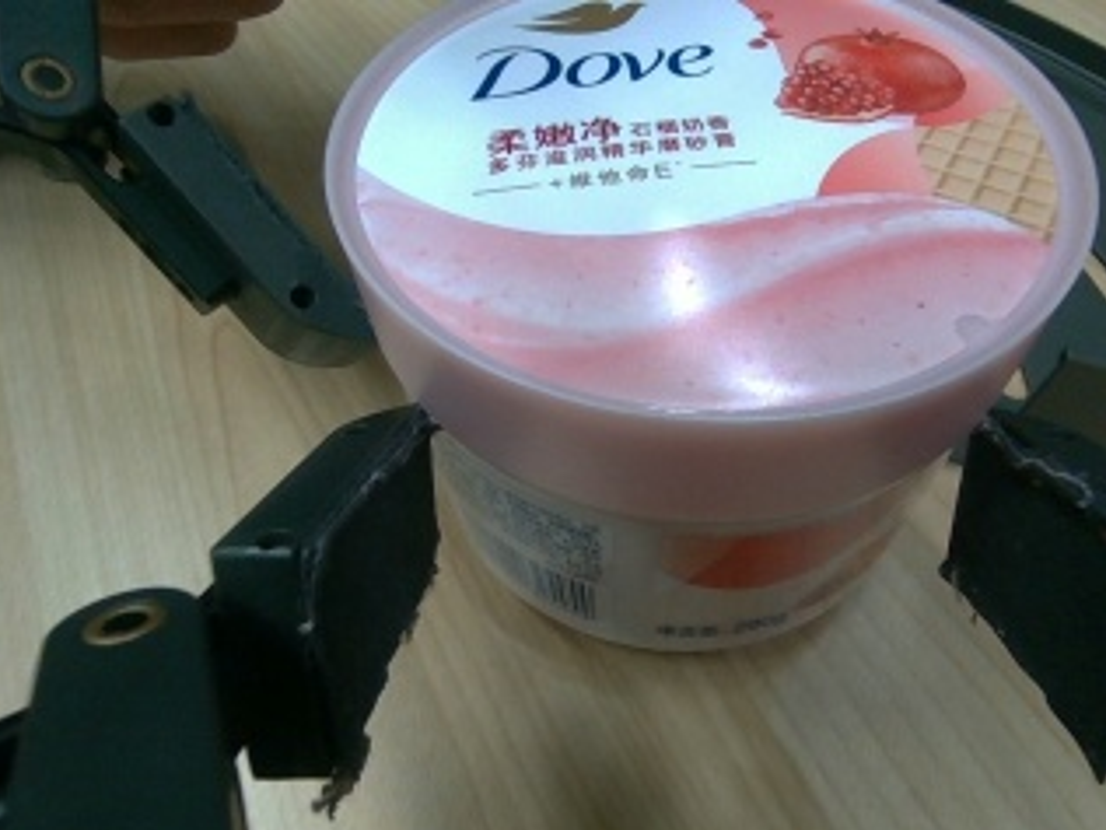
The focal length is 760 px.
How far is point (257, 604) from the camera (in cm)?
6.0
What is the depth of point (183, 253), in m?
0.117
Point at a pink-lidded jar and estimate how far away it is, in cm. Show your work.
Position in the image: (715, 215)
Edges: (376, 325), (1041, 325)
Apparent span = 1041 - 376 = 665 px
Physical span ≈ 6.5 cm
Depth = focal length · physical span / apparent span = 760 · 6.5 / 665 = 7.4 cm
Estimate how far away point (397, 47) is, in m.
0.093
